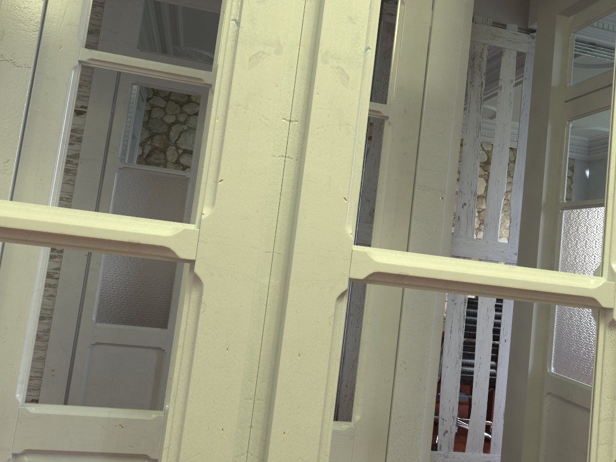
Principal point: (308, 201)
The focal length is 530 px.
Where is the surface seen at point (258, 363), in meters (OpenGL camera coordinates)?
(-0.05, -0.18, -0.58)

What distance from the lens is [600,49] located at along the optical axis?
2.73 metres

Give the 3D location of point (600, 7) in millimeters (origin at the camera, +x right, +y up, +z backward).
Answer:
(1508, 1000, -2751)

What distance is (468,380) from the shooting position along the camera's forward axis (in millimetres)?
3637

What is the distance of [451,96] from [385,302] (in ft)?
2.06

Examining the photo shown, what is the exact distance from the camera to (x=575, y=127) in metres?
2.83

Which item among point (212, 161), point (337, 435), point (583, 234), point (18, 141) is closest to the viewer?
point (212, 161)

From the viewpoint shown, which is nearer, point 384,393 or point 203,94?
point 384,393

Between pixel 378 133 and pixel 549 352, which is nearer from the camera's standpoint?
pixel 549 352

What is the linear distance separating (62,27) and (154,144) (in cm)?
153

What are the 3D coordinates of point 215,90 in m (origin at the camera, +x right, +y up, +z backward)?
(-0.10, 0.12, -0.58)

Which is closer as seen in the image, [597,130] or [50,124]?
[50,124]

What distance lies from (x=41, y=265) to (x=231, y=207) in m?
0.96

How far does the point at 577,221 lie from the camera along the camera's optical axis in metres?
2.71

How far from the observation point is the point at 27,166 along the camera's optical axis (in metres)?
1.31

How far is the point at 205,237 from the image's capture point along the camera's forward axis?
0.55 metres

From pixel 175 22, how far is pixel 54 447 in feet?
7.51

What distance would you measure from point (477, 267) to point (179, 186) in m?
2.43

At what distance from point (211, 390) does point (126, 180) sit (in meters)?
2.45

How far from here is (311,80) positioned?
1.99 ft

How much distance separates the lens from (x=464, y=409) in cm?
466

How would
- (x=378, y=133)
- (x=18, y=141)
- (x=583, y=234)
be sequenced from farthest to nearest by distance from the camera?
(x=378, y=133) > (x=583, y=234) > (x=18, y=141)

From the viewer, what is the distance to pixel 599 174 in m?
2.61
